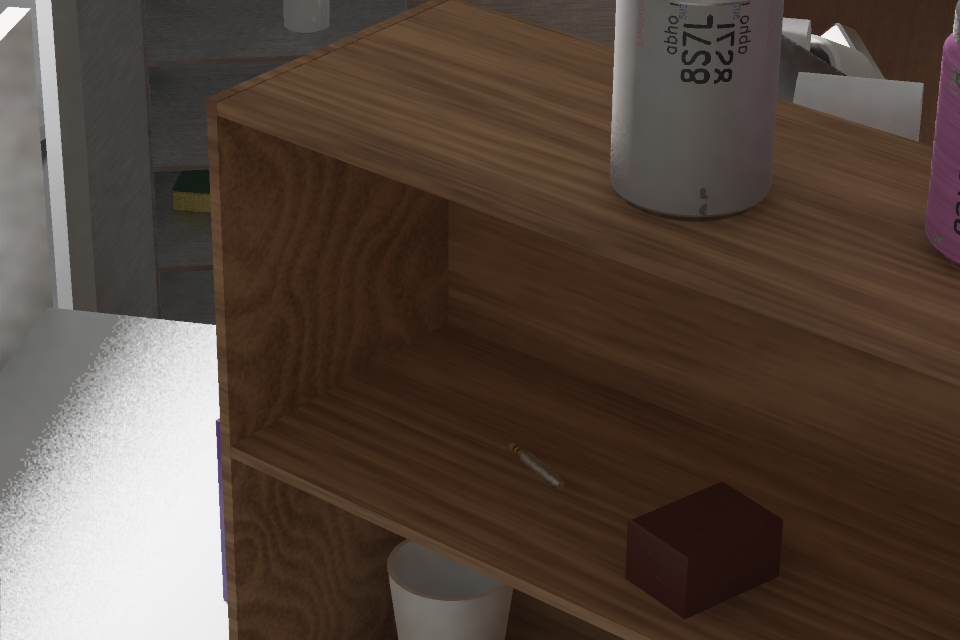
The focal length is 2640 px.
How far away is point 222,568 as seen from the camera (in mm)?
1951

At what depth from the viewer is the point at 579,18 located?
3670 mm

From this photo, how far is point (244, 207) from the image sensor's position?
4.391ft

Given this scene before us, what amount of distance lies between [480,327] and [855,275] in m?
0.393

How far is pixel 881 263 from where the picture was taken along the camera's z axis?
1.151m

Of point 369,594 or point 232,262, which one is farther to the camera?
point 369,594

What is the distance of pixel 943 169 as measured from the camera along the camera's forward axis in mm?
1134

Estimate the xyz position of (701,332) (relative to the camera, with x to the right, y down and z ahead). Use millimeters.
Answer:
(117, 7, 1393)

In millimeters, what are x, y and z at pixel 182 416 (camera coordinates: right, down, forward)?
(-249, 81, 2206)

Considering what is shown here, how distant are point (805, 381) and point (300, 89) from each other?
29.9 centimetres

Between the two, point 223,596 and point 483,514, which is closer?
point 483,514

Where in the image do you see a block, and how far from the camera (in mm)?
(703, 549), 1245 mm

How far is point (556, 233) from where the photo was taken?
118.3cm

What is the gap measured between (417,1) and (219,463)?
5.925 feet

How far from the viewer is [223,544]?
76.38 inches

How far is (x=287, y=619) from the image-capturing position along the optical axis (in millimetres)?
1480

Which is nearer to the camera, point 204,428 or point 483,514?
point 483,514

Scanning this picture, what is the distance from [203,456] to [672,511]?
932 millimetres
